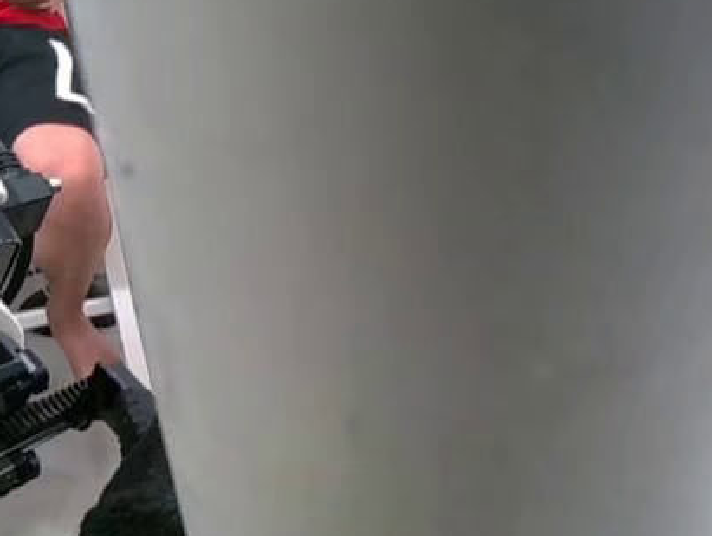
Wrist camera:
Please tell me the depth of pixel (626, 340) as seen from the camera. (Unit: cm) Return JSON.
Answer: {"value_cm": 4.7}
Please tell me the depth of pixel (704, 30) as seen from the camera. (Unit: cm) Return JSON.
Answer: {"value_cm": 4.2}
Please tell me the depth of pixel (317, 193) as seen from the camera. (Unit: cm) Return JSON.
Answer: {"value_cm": 4.5}
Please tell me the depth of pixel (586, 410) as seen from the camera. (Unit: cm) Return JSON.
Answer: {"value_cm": 4.9}
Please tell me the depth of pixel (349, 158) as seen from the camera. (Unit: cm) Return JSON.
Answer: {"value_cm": 4.4}
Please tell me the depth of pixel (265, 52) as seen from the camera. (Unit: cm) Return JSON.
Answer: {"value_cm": 4.3}
